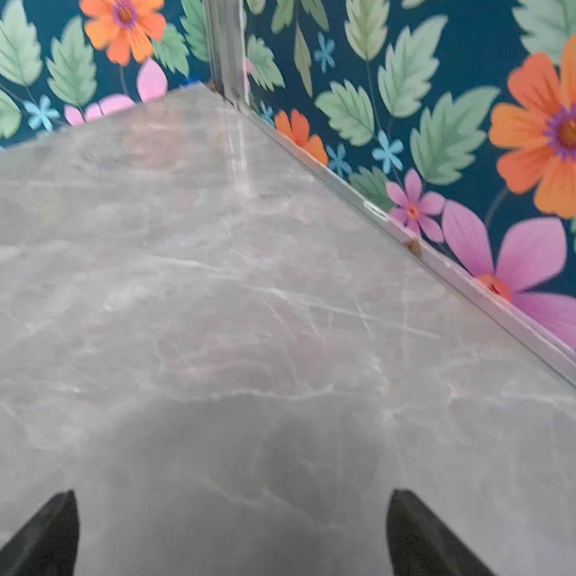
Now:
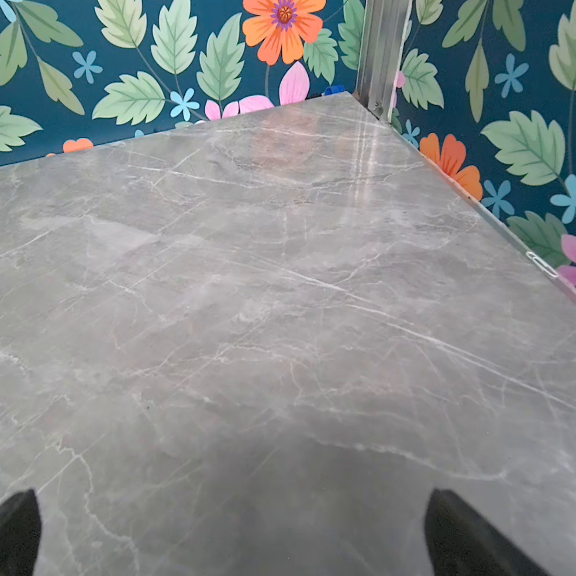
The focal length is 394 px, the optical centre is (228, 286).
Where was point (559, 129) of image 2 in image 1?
[365, 94]
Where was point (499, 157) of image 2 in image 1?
[331, 124]
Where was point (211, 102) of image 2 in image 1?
[70, 108]
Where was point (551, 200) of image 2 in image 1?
[373, 155]
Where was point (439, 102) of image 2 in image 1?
[280, 82]
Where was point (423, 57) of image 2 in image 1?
[260, 42]
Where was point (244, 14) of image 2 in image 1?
[84, 18]
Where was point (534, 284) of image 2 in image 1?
[355, 228]
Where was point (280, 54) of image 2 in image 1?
[130, 53]
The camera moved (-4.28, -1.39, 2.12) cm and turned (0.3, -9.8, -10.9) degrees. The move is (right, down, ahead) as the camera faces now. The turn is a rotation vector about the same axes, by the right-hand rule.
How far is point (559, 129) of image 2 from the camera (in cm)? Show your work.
In image 1: (365, 94)
Lens distortion: small, but non-square pixels can throw off triangulation
Estimated depth ≈ 27.9 cm
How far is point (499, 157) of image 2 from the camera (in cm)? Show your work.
In image 1: (331, 124)
Lens distortion: small, but non-square pixels can throw off triangulation
Estimated depth ≈ 33.6 cm
